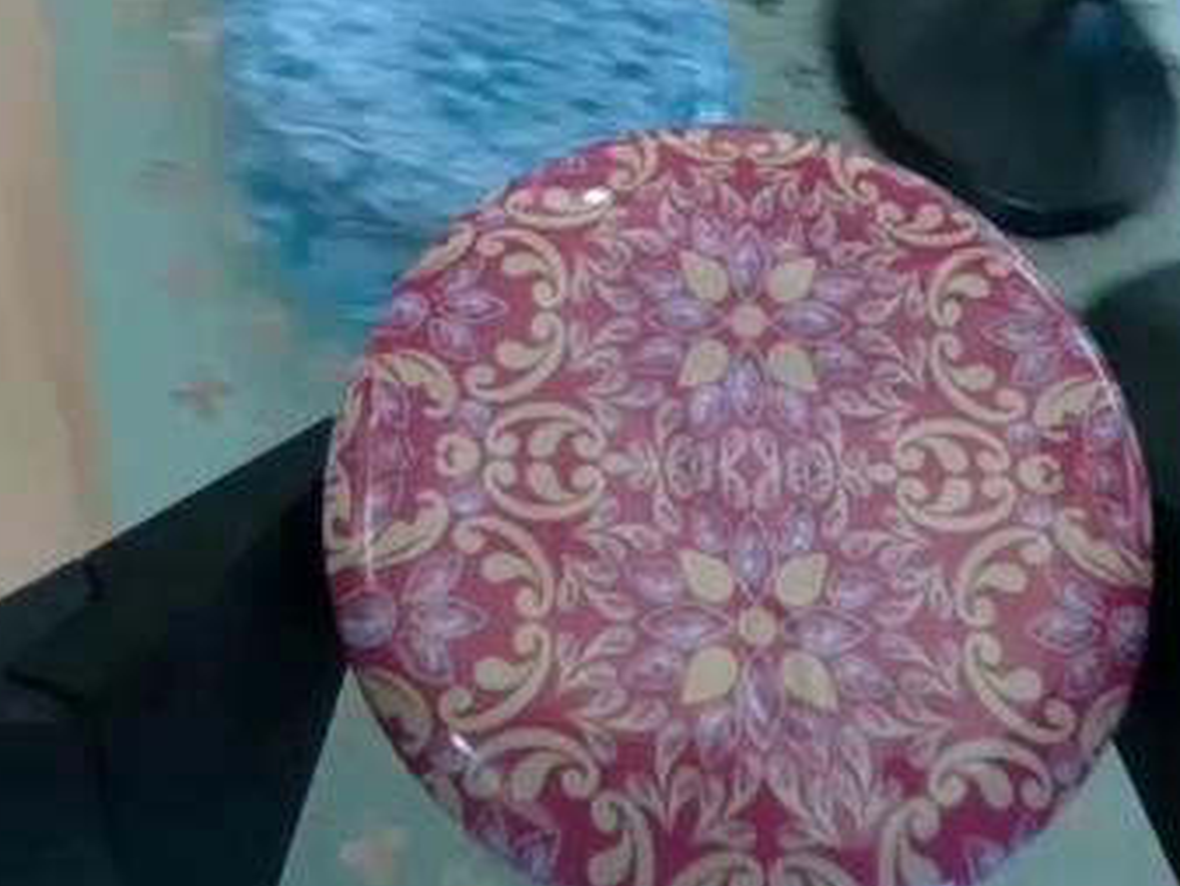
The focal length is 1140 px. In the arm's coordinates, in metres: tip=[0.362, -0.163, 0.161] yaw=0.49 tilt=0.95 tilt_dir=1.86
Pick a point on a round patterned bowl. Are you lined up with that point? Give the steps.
Round patterned bowl: at (737, 513)
Where the gripper would land if lowered straight down: (721, 468)
Offset right in the picture ~ -0.009 m
Offset up in the picture ~ -0.015 m
Picture right, in the arm's axes = (cos(yaw), sin(yaw)) = (cos(0.49), sin(0.49)) = (0.882, 0.471)
Picture up, in the arm's axes = (-sin(yaw), cos(yaw)) = (-0.471, 0.882)
Move = offset right * picture right + offset up * picture up = -0.009 * (0.882, 0.471) + (-0.015) * (-0.471, 0.882) = (-0.001, -0.017) m
Goal = tip + move = (0.362, -0.163) + (-0.001, -0.017) = (0.361, -0.180) m
Length of the move = sqrt((-0.001)**2 + (-0.017)**2) = 0.017 m
Lined up (within 0.02 m)? 0.017 < 0.02, so yes
